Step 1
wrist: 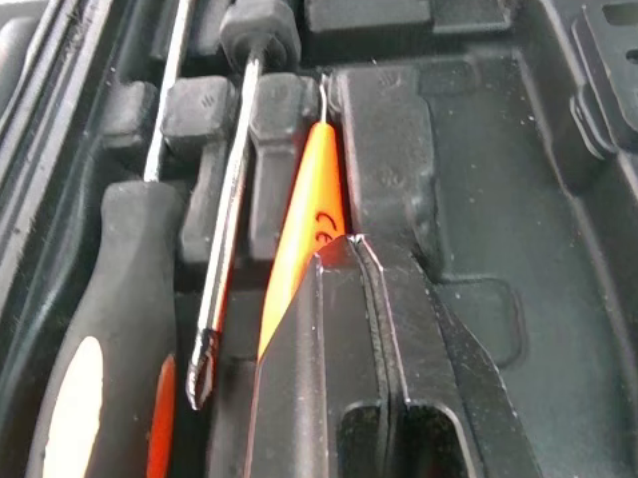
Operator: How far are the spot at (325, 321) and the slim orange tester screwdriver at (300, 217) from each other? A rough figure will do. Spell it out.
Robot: Three centimetres.
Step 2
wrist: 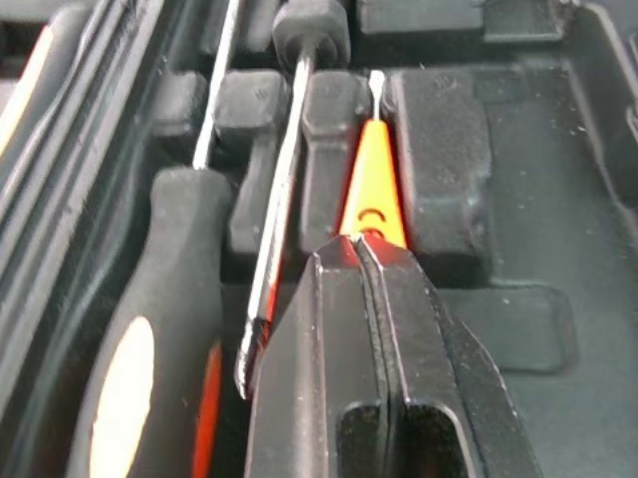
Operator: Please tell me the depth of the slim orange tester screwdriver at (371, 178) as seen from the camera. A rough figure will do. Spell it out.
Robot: Eleven centimetres.
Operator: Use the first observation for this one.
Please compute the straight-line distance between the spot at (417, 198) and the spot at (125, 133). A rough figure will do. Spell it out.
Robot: Seven centimetres.
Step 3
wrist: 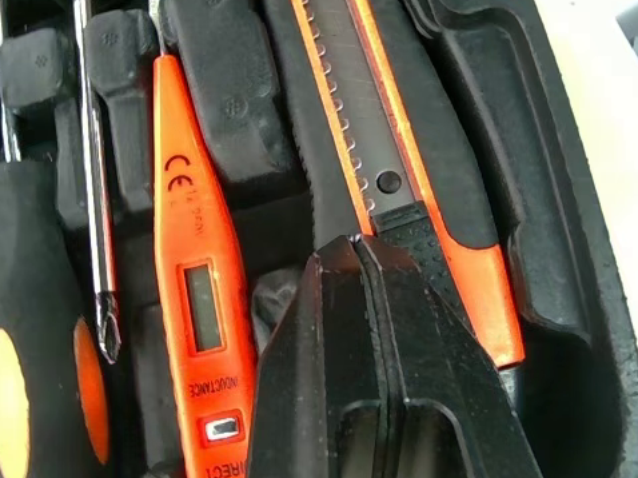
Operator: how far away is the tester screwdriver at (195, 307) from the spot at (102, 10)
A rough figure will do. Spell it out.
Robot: Nine centimetres.
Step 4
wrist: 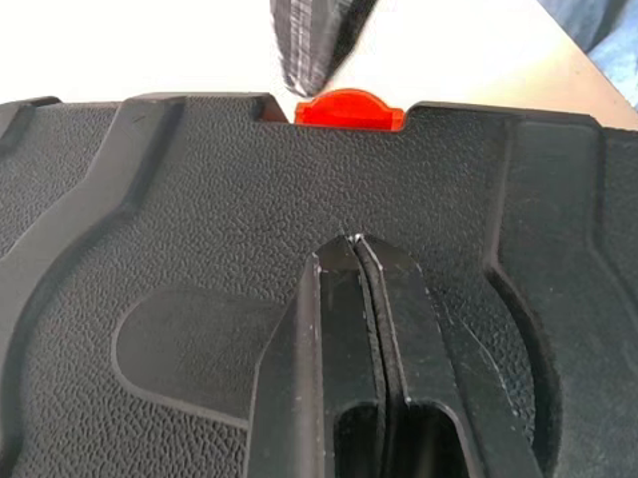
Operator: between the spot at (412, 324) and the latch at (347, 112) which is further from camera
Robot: The latch at (347, 112).
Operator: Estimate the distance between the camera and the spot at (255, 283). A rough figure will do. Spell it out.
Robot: Twelve centimetres.
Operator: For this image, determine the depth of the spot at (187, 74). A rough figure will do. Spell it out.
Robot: Twenty-three centimetres.
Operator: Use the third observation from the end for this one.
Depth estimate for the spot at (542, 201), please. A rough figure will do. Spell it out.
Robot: Twelve centimetres.
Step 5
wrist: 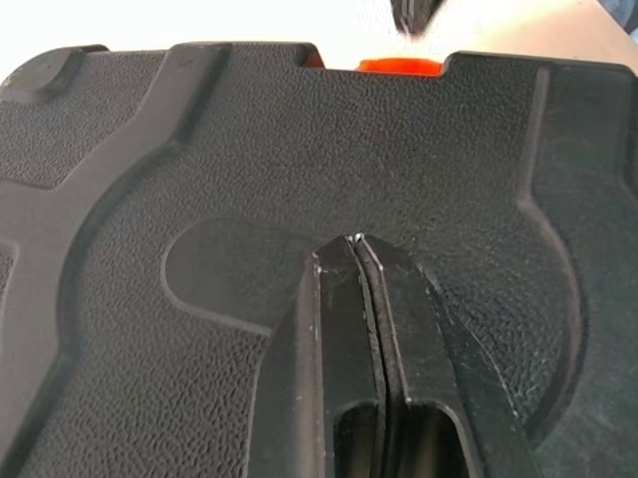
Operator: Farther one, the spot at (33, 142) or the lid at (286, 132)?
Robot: The spot at (33, 142).
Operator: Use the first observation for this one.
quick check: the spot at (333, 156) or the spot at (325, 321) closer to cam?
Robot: The spot at (325, 321).
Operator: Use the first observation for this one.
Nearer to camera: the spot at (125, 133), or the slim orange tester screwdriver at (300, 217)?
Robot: The slim orange tester screwdriver at (300, 217).
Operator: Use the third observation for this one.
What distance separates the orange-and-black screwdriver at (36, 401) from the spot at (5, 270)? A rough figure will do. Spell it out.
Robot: Three centimetres.
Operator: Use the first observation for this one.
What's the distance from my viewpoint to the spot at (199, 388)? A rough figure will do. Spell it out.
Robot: Ten centimetres.
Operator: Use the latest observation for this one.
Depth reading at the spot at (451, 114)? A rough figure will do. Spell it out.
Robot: Thirteen centimetres.
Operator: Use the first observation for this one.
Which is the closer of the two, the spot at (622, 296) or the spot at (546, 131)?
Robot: The spot at (622, 296).
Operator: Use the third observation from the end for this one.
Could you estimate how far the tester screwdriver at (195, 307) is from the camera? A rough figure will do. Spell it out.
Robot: Ten centimetres.
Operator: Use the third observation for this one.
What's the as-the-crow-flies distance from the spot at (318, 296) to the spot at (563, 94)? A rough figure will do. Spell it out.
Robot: Six centimetres.
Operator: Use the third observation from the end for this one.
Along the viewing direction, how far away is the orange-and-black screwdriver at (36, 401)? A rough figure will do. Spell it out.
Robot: Ten centimetres.
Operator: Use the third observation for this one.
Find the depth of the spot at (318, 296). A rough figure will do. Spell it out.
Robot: Seven centimetres.
